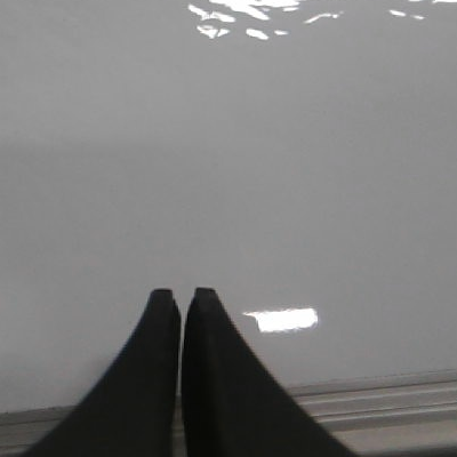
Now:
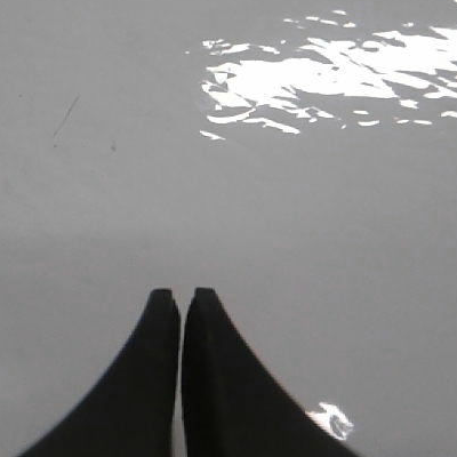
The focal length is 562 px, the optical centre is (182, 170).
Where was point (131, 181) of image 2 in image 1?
[110, 32]
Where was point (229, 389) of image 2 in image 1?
on the gripper
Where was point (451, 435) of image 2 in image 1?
[451, 295]
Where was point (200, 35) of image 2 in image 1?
out of view
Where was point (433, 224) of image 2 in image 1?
[445, 78]
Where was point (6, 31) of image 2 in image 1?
out of view
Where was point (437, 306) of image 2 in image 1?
[442, 165]
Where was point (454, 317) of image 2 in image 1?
out of view
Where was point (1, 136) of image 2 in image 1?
out of view
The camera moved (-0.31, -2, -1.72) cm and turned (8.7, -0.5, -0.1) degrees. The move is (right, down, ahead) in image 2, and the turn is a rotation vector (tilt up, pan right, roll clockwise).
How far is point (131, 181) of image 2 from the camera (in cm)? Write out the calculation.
In image 1: (110, 32)
Lens distortion: small
Corrected for the turn = (110, 32) rotated by (-8.7, 0.5, 0.1) degrees = (117, 120)
Parallax in y = 120 − 181 = -61 px
Pixels from centre = 120 − 170 = -50 px
Depth = (focal length × move down − pixels from centre × move ahead) / parallax = (562 × (-2) − (-50) × (-1.72)) / (-61) = (-1124 − 86) / (-61) = -1210 / (-61) = 19.8 cm
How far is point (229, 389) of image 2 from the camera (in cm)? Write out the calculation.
In image 1: it moves with the camera, so can't triangulate
Depth by eye ≈ 7.8 cm
